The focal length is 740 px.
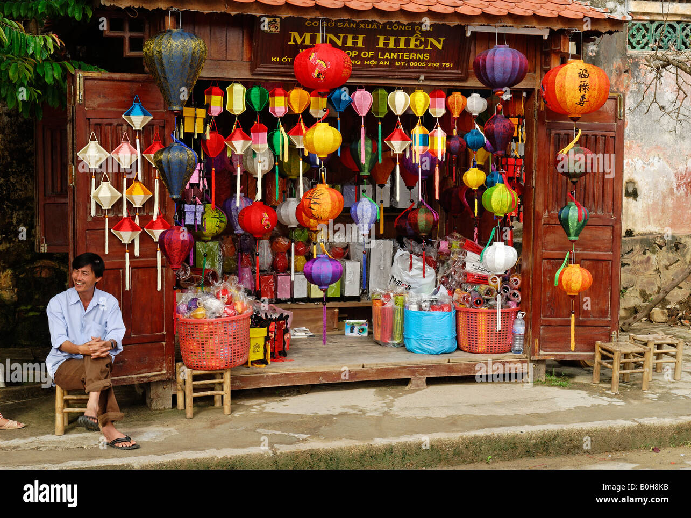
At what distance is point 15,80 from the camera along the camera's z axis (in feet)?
21.7

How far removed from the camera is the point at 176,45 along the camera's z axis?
5989mm

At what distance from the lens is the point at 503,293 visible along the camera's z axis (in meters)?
8.11

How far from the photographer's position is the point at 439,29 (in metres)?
7.17

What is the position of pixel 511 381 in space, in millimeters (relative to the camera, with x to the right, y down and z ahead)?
(1767, 1311, 7894)

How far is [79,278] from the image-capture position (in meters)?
5.96

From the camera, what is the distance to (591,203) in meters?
7.82

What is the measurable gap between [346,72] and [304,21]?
706 millimetres

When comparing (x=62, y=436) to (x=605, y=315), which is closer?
(x=62, y=436)

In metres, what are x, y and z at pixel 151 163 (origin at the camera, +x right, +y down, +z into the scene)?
(-1.73, -0.85, 6.63)

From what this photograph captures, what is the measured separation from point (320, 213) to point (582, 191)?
2871 mm

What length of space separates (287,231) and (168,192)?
3136mm

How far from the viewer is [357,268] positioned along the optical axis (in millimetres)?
9680

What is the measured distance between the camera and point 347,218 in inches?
391

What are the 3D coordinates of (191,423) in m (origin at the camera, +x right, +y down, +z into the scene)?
(-1.34, 1.44, 6.45)

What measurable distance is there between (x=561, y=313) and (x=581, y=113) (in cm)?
218

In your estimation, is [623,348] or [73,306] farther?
[623,348]

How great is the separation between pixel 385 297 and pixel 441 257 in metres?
1.11

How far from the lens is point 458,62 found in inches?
289

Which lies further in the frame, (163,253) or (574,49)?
(574,49)

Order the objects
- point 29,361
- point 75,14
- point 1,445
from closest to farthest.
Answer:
point 1,445, point 75,14, point 29,361

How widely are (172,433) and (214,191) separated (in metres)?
3.43

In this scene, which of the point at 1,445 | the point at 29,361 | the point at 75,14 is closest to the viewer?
the point at 1,445
